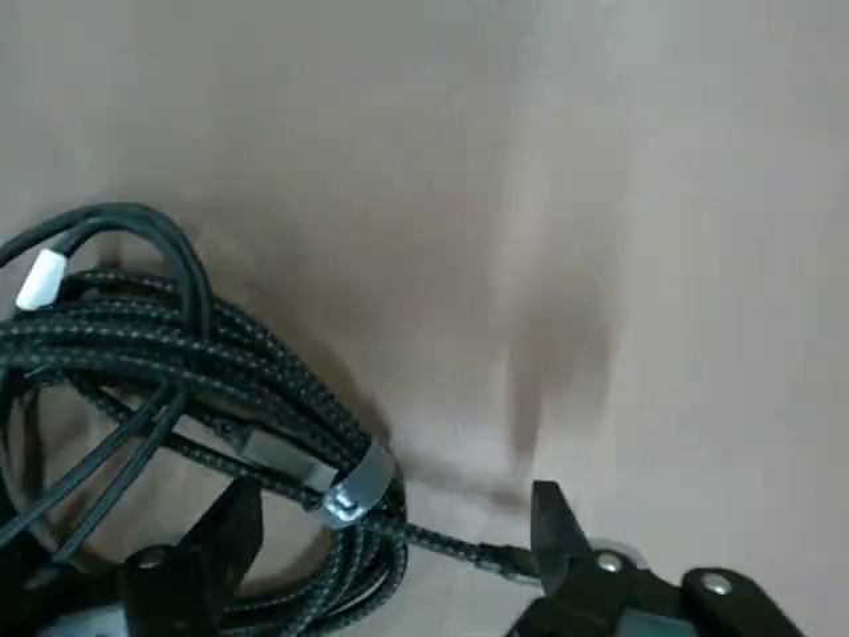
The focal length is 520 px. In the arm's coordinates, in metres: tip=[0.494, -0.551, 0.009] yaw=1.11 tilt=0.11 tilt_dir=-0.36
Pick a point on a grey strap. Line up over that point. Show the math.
Grey strap: pixel (358, 487)
Spot straight below the gripper: (400, 481)
Gap right in the picture ≈ -0.011 m
Gap up in the picture ≈ 0.007 m
Picture right, in the arm's axes = (cos(yaw), sin(yaw)) = (cos(1.11), sin(1.11)) = (0.445, 0.896)
Picture up, in the arm's axes = (-sin(yaw), cos(yaw)) = (-0.896, 0.445)
Move = gap right × picture right + gap up × picture up = -0.011 × (0.445, 0.896) + 0.007 × (-0.896, 0.445) = (-0.011, -0.007) m
Target = tip + move = (0.494, -0.551) + (-0.011, -0.007) = (0.483, -0.558) m
Length of the move = √((-0.011)² + (-0.007)²) = 0.013 m
Lined up already (within 0.02 m)? 0.013 < 0.02, so yes
